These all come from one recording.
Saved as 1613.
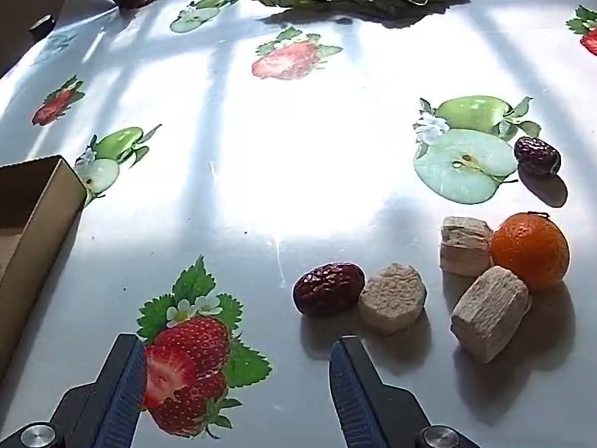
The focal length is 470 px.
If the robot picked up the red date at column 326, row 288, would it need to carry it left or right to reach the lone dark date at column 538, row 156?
right
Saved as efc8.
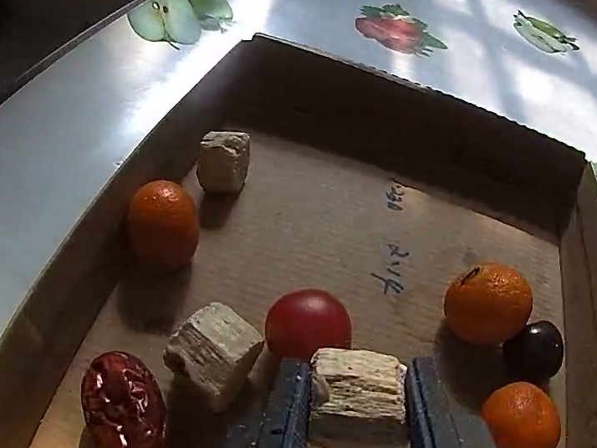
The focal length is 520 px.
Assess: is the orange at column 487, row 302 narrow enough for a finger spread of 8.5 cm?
Yes
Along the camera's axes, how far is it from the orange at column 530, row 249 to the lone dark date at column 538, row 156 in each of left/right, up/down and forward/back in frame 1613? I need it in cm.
right: 3.6 / up: 4.3 / forward: 3.9
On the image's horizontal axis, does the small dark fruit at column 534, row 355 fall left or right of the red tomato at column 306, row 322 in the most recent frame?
right
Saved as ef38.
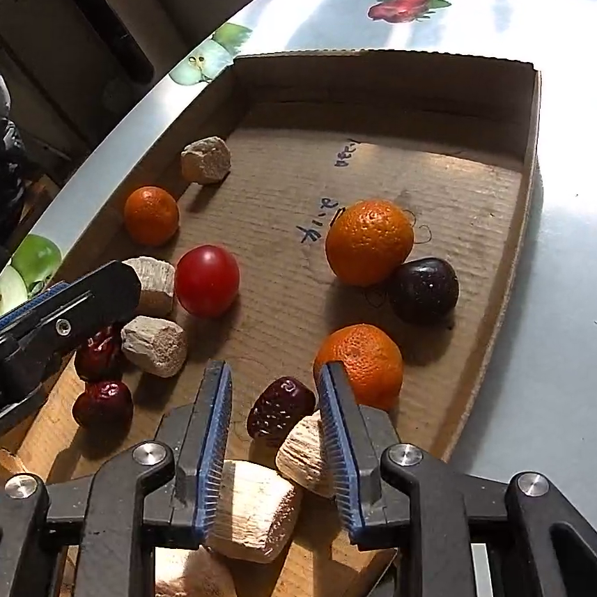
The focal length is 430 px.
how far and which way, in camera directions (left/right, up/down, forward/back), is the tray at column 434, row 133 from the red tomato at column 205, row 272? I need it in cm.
right: 11.4 / up: 7.2 / forward: 2.5
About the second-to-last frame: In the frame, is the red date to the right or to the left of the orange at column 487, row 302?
left
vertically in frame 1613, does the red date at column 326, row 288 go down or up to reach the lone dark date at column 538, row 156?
up
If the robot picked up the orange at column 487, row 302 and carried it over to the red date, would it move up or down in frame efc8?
down
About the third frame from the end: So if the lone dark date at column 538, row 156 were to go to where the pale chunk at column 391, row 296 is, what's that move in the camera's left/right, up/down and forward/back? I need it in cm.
left: 8.7 / down: 6.3 / back: 1.4
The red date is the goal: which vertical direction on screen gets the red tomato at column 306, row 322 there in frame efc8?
down
